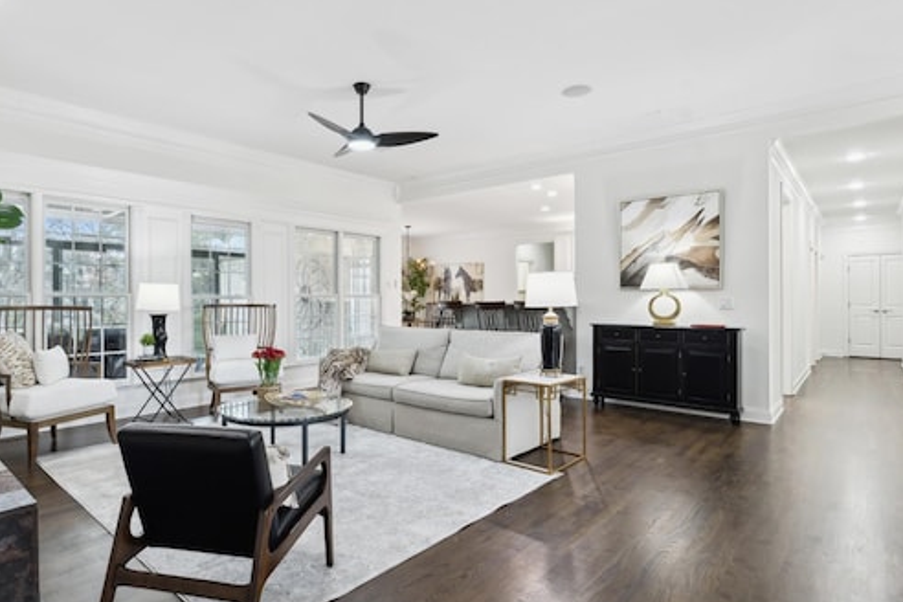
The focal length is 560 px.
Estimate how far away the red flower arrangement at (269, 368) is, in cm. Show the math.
Edges: (268, 346), (268, 385)
True span ≈ 29.5 cm
Span in the image = 385 - 346 = 39 px
Depth = focal length · true span / span in the image = 560 · 29.5 / 39 = 423.6 cm
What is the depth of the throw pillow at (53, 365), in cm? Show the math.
Edges: (47, 348), (55, 383)
True span ≈ 27.7 cm
Span in the image = √((55 - 47)² + (383 - 348)²) = 36 px
Depth = focal length · true span / span in the image = 560 · 27.7 / 36 = 430.9 cm
